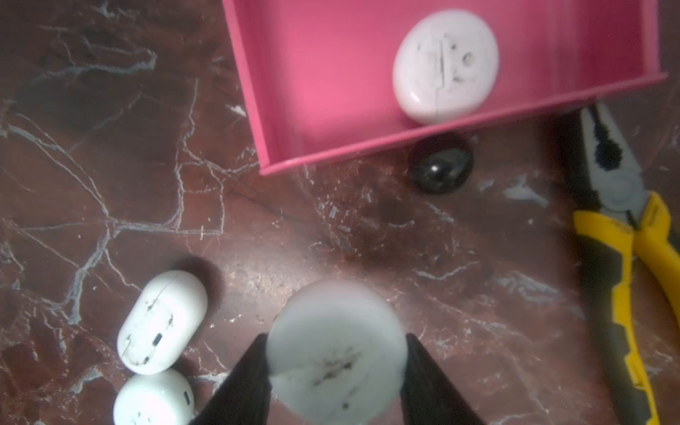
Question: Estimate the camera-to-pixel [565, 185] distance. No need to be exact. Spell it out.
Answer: fourteen centimetres

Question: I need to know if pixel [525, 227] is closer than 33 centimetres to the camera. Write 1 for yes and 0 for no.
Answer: 1

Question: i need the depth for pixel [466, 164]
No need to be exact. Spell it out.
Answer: eleven centimetres

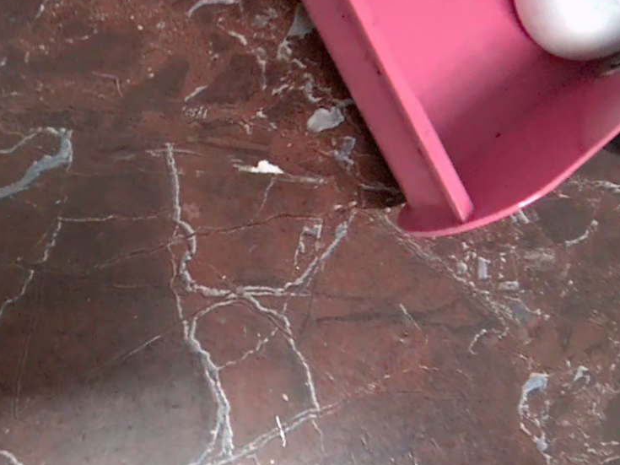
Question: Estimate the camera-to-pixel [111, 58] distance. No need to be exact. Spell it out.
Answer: seventeen centimetres

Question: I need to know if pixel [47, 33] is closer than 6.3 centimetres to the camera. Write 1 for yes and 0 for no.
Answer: 0

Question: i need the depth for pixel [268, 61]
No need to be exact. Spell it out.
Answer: nineteen centimetres

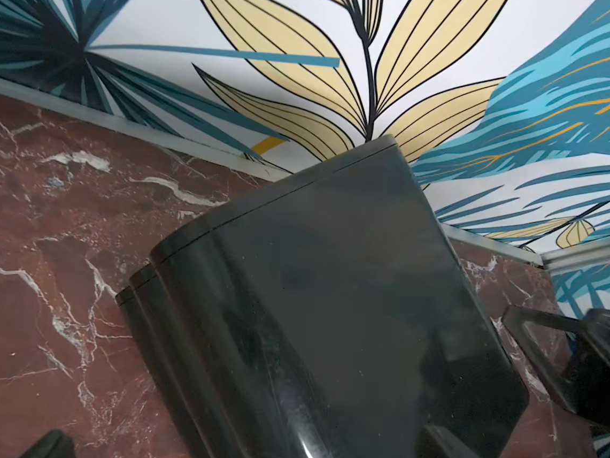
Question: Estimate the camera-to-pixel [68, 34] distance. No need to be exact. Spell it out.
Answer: twenty-seven centimetres

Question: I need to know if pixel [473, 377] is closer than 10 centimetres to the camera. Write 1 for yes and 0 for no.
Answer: 0

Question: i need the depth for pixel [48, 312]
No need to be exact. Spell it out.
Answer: twenty-five centimetres

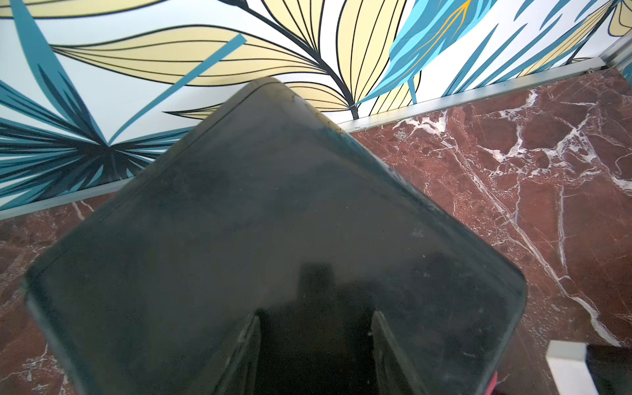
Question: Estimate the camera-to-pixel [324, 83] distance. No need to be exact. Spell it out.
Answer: thirty centimetres

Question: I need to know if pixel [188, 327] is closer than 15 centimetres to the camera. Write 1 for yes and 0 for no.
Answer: 1

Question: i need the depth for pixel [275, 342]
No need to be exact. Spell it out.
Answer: ten centimetres

